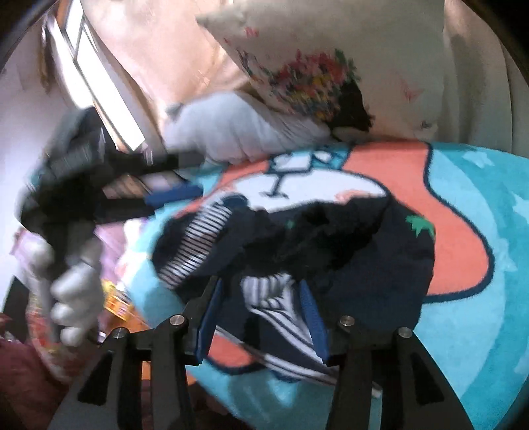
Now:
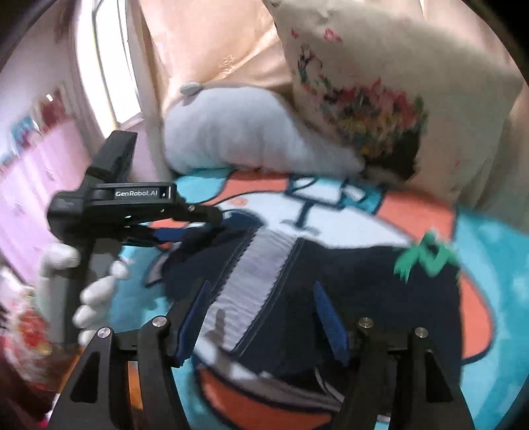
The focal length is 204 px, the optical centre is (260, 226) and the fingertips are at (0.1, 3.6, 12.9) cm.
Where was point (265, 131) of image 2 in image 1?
[235, 126]
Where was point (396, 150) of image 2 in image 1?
[342, 105]
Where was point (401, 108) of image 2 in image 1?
[328, 67]
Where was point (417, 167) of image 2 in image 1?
[370, 115]
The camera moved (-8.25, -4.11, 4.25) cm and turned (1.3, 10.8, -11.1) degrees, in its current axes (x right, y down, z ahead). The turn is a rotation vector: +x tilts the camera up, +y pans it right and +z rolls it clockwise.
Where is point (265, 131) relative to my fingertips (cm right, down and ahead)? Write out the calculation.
Same point in image 1: (235, 126)
Lens distortion: small
Without the rotation = (235, 126) rotated by (-1.3, -10.8, 11.1) degrees = (215, 122)
Shift in x = 215 - 265 = -50 px
Pixels from centre = 215 - 260 = -45 px
Depth = (focal length · move right - pixels from centre · move ahead) / shift = (204 · (-8.25) - (-45) · 4.25) / (-50) = (-1683 - (-191.25)) / (-50) = -1491.75 / (-50) = 29.8 cm
Right of the camera ≈ 0.7 cm
Down from the camera ≈ -14.9 cm
Offset = (right, down, depth) - fingertips = (0.7, -14.9, 29.8) - (0.1, 3.6, 12.9) = (0.6, -18.5, 16.9) cm
Between the fingers? no
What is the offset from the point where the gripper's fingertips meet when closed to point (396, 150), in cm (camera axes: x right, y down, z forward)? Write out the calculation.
Same point in image 1: (342, 105)
Lens distortion: too large to triangulate
Depth by eye ≈ 21.8 cm
Right of the camera ≈ 18.6 cm
Down from the camera ≈ -10.3 cm
Offset = (right, down, depth) - fingertips = (18.6, -10.3, 21.8) - (0.1, 3.6, 12.9) = (18.5, -13.9, 8.9) cm
Between the fingers? no
